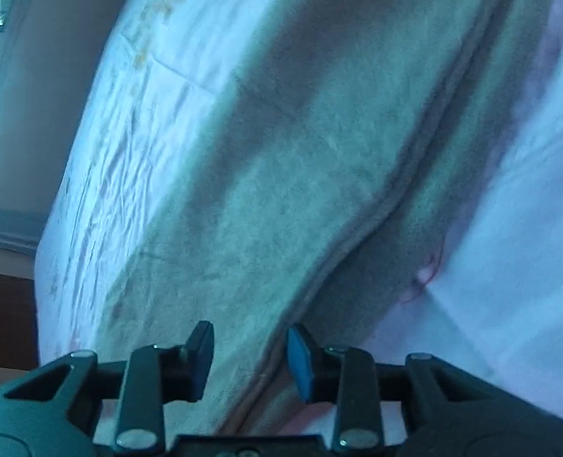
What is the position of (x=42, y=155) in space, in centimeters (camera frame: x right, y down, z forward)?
(-110.8, -35.6, 148.3)

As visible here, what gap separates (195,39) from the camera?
14.22 inches

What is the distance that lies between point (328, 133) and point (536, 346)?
0.438 feet

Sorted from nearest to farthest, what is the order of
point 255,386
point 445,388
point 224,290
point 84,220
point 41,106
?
1. point 445,388
2. point 255,386
3. point 224,290
4. point 84,220
5. point 41,106

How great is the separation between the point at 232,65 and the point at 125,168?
0.256 meters

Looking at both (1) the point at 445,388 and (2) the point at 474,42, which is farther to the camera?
(2) the point at 474,42

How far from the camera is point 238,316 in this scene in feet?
0.679

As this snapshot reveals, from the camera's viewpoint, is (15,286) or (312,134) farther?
(15,286)

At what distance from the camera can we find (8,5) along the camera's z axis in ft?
4.078

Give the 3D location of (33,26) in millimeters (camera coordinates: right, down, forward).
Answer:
(-1032, -890, 1175)

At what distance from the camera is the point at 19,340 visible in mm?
1924

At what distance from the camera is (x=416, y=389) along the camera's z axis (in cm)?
7.4

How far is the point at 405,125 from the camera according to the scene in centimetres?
14.6

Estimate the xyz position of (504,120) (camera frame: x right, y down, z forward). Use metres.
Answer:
(0.084, -0.041, 0.119)

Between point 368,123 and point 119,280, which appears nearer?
point 368,123

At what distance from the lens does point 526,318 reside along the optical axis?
0.334 feet

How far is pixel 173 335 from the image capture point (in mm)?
260

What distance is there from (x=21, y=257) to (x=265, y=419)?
2.058 metres

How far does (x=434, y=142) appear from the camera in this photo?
14.0cm

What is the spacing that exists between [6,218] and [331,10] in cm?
188.1

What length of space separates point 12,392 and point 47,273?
1.198 m

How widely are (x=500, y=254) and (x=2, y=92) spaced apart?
1.839 meters

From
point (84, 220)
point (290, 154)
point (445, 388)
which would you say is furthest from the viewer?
point (84, 220)
